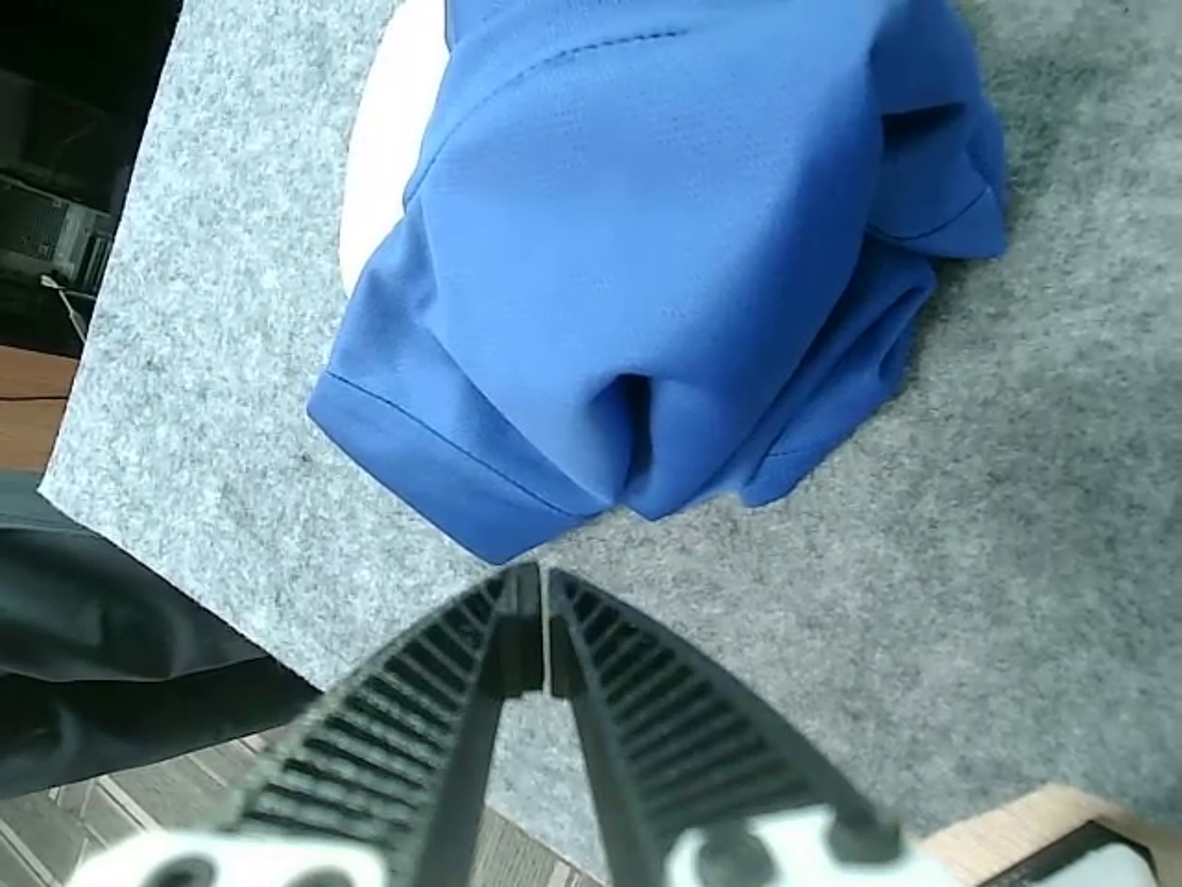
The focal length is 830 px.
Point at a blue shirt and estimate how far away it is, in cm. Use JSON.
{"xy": [684, 239], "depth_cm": 14.7}
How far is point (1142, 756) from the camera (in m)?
0.195
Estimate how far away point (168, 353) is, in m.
0.370
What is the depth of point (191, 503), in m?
0.356
